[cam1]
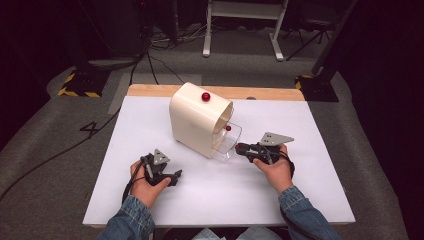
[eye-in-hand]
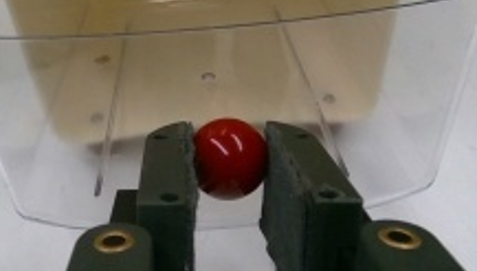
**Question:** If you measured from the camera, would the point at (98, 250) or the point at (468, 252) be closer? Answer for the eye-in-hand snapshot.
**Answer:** the point at (98, 250)

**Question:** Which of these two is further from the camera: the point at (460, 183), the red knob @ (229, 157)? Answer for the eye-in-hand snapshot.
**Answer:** the point at (460, 183)

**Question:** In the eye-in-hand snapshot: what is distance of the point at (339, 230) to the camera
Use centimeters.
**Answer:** about 7.8 centimetres

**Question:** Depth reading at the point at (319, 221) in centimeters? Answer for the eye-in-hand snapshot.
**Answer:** about 7.7 centimetres

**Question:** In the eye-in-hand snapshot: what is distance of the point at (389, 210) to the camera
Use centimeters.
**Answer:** about 18.1 centimetres

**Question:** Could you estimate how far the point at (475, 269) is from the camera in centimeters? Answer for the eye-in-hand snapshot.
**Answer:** about 16.5 centimetres

